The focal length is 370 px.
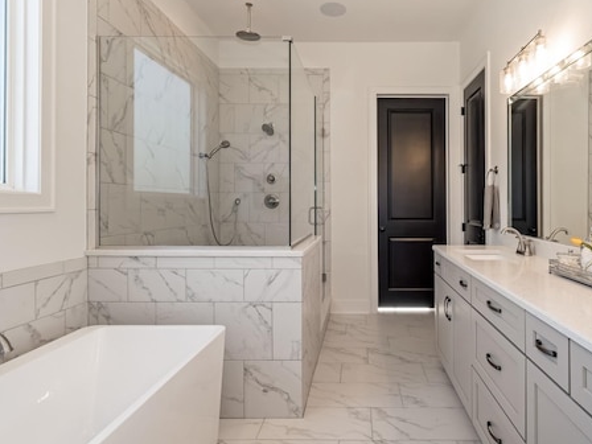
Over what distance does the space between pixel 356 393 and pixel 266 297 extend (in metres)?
0.86

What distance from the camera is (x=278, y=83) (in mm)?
2712

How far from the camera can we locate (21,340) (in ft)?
5.61

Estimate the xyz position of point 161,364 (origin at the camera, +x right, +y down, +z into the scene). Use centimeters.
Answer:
(-59, 64, 174)

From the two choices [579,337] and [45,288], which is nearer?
[579,337]

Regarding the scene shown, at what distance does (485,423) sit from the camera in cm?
152

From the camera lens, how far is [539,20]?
6.76 ft

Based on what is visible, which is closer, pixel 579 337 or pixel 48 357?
pixel 579 337

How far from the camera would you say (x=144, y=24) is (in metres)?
2.68

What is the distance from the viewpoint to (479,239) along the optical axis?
3.19 metres

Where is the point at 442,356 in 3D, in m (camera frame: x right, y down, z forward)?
(0.98, 0.90, 2.39)

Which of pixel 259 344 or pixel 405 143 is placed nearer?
pixel 259 344

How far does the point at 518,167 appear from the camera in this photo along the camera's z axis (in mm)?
2323

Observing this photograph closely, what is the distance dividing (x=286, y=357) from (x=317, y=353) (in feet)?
2.65

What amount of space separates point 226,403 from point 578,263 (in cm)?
187

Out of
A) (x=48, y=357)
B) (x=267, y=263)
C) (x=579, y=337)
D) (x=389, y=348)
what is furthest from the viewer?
(x=389, y=348)

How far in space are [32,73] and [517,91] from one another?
2653 millimetres

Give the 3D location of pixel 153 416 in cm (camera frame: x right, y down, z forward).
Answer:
(-43, 60, 120)

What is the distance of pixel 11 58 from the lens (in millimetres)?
1753

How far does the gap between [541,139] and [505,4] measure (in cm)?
118

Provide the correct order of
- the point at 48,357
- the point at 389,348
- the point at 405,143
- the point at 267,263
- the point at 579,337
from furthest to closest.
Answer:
the point at 405,143 > the point at 389,348 > the point at 267,263 > the point at 48,357 > the point at 579,337

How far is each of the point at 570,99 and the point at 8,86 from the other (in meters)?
2.61

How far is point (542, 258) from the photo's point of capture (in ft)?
6.64
